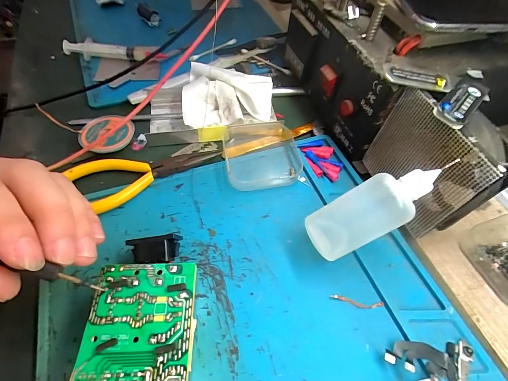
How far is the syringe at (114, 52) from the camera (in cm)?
32.6
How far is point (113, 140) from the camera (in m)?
0.250
